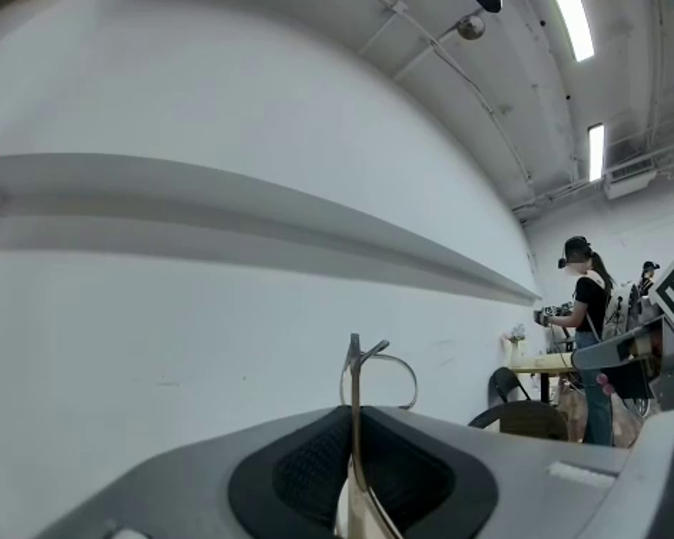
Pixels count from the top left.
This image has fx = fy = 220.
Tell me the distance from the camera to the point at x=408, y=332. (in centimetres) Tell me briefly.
Depth: 82.8 cm.
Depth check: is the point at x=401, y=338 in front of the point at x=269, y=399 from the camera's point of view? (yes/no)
No.
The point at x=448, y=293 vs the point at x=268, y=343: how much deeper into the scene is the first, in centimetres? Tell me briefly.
Approximately 59.4 cm.
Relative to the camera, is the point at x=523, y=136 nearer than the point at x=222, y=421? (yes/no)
No.
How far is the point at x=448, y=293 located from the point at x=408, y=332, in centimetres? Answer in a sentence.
I'd say 46.1 cm.
